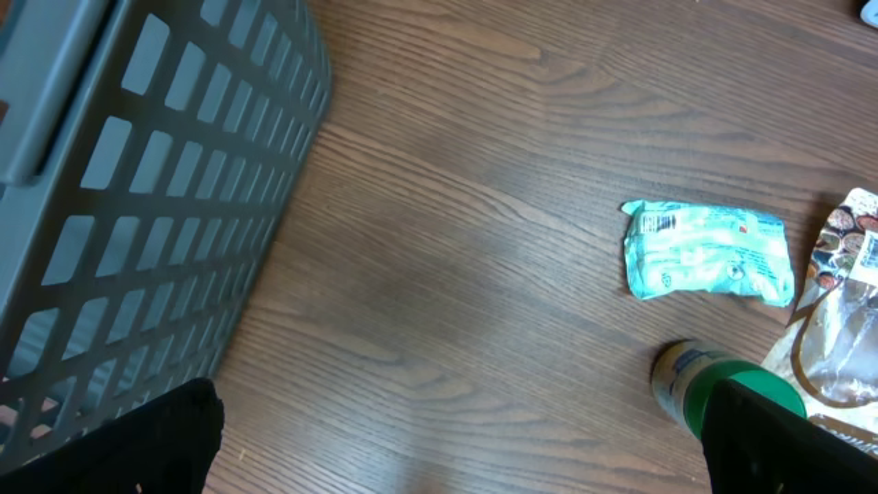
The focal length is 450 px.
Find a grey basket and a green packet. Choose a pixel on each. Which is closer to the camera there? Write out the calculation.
Grey basket: at (144, 207), depth: about 18.1 cm
Green packet: at (700, 247), depth: about 33.9 cm
Depths: 18.1 < 33.9
Closer: grey basket
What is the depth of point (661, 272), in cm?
34.6
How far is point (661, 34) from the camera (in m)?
0.364
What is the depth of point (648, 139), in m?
0.367
